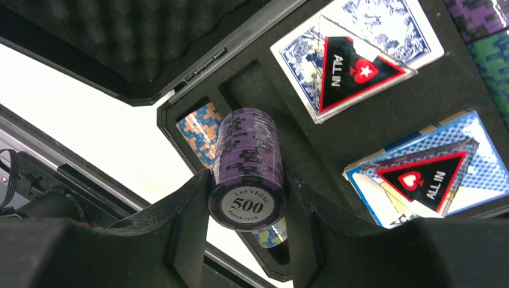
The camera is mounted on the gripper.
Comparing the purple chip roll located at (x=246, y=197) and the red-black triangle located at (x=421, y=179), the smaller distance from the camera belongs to the purple chip roll.
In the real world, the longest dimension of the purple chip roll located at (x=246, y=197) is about 0.076 meters.
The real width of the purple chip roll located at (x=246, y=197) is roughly 0.037 meters.
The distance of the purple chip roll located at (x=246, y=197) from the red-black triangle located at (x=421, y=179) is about 0.129 meters.
